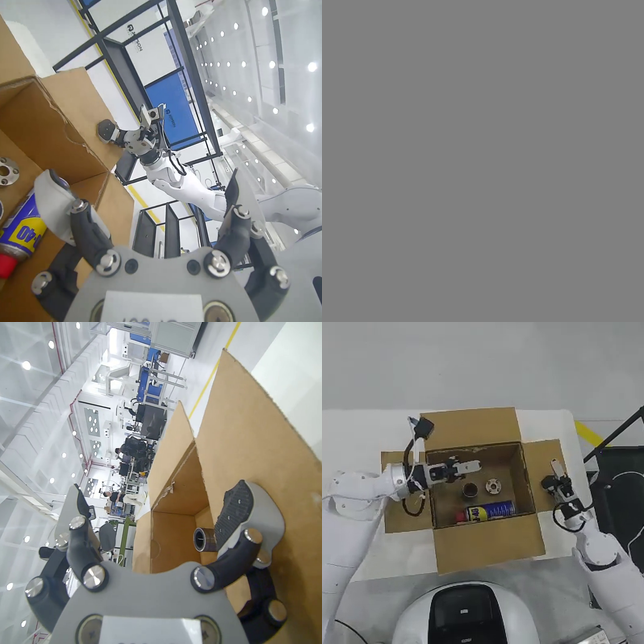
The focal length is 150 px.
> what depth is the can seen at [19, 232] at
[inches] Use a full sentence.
The estimated depth of the can seen at [19, 232] from the camera is 8.8 inches.
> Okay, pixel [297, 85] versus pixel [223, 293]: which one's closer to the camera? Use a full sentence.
In this photo, of pixel [297, 85] and pixel [223, 293], the one closer to the camera is pixel [223, 293].
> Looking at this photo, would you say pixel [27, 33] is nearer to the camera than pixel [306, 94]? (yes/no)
yes
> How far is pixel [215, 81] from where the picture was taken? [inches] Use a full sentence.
In this image, the depth of pixel [215, 81] is roughly 215.2 inches.
